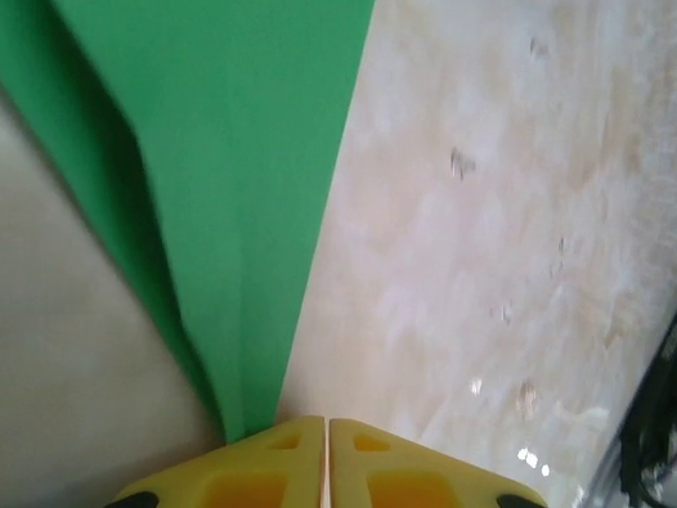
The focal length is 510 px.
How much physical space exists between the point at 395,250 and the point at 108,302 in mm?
63

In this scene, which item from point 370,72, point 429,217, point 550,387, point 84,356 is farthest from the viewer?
point 550,387

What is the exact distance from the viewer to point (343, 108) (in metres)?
0.093

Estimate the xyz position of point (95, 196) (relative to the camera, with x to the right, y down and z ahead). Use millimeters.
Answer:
(-30, -7, 63)

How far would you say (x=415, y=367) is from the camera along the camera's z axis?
0.124m

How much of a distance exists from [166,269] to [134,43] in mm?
30

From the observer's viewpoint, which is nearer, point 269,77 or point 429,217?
point 269,77

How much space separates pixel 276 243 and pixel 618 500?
1.091 feet

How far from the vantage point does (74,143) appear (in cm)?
6.0

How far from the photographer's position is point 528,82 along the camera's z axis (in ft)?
0.489

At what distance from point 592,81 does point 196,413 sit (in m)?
0.182

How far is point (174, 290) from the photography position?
7.2cm

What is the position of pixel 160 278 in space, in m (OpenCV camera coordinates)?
(-0.025, 0.003, 0.071)

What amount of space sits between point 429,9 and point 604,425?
24.5 cm

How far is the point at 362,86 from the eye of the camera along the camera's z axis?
0.318 feet

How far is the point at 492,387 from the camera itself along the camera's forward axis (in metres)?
0.158

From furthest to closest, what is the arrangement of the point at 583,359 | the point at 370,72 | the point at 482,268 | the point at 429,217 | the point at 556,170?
1. the point at 583,359
2. the point at 556,170
3. the point at 482,268
4. the point at 429,217
5. the point at 370,72

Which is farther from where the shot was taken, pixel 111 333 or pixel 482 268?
pixel 482 268

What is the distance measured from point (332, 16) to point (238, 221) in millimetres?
40

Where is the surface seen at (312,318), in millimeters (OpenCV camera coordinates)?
(-5, 12, 95)

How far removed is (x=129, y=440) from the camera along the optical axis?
0.234 ft

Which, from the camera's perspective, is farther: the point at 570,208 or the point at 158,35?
the point at 570,208

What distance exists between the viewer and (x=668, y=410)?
0.335 m
